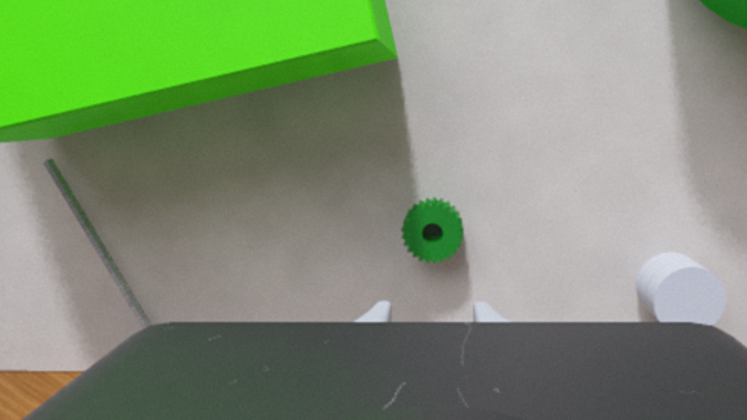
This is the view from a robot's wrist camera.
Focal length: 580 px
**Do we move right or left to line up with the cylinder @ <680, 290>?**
right

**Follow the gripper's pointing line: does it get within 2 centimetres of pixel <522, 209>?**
no

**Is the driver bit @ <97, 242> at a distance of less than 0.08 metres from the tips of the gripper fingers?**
no

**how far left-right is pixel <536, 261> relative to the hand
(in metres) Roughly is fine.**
0.04 metres to the right

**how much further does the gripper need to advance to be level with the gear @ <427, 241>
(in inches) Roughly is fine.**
around 2 inches

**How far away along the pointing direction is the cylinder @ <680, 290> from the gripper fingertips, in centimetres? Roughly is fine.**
around 4 centimetres

